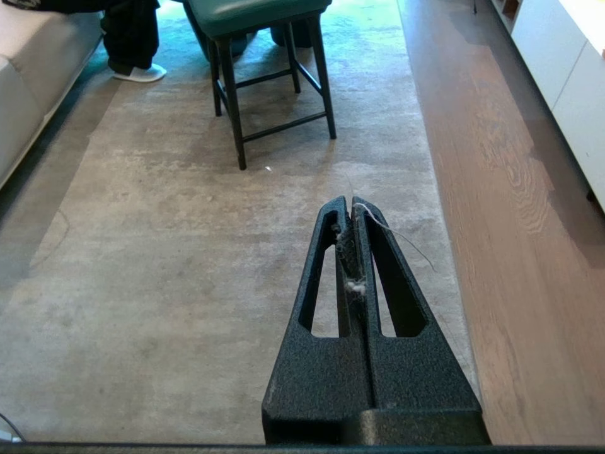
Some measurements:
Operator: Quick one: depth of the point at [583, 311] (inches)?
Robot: 47 inches.
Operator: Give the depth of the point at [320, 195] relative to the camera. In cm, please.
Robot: 147 centimetres or so.
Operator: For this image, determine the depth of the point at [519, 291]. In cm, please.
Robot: Roughly 123 centimetres from the viewpoint.
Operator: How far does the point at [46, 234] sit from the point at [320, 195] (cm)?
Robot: It's about 100 centimetres.
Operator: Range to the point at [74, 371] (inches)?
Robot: I'd estimate 46 inches.
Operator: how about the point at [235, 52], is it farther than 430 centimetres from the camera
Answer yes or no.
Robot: no
